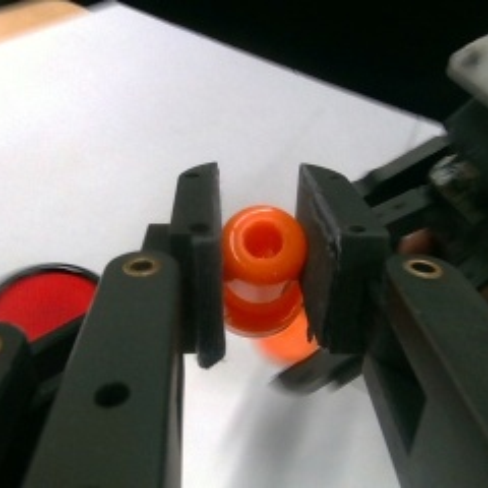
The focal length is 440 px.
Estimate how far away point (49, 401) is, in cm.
6.5
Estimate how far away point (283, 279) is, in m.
0.098
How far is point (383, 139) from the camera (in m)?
0.418
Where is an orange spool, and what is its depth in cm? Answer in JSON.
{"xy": [261, 236], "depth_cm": 10.3}
